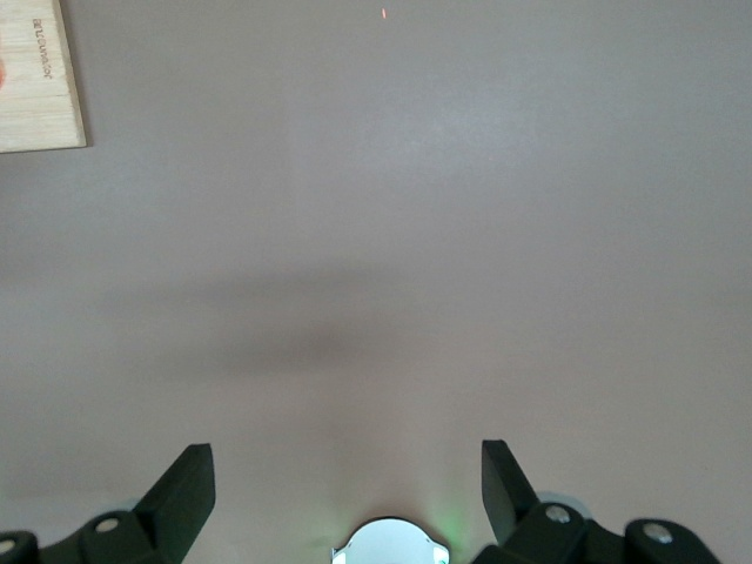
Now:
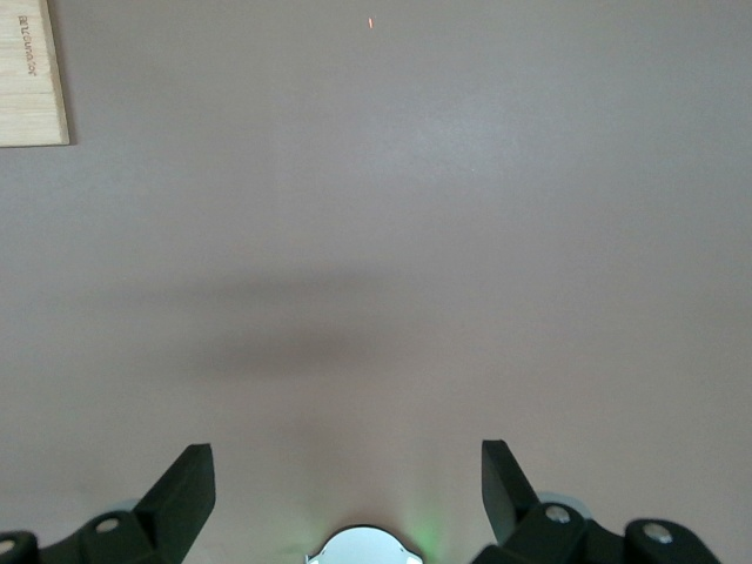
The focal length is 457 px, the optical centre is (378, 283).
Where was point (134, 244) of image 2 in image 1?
[153, 244]
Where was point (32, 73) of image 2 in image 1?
[47, 76]
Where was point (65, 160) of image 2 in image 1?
[82, 162]
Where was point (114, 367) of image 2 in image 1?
[137, 366]
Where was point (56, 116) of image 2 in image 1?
[73, 119]
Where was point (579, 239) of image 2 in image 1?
[599, 225]
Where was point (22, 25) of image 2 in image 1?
[37, 28]
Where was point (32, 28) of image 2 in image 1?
[46, 31]
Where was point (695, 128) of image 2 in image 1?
[716, 109]
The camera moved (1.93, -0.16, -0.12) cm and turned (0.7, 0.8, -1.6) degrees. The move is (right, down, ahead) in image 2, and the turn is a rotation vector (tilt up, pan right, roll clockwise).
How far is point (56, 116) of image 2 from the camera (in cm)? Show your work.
Match in image 1: (73, 119)
Lens distortion: small
Corrected for the turn = (73, 119) rotated by (-0.7, -0.8, 1.6) degrees = (70, 115)
Disparity in x = 70 - 56 = 14 px
Pixels from centre = 70 - 378 = -308 px
Depth = (focal length · move right - pixels from centre · move ahead) / disparity = (457 · 1.93 - (-308) · (-0.12)) / 14 = (882.01 - 36.96) / 14 = 845.05 / 14 = 60.4 cm
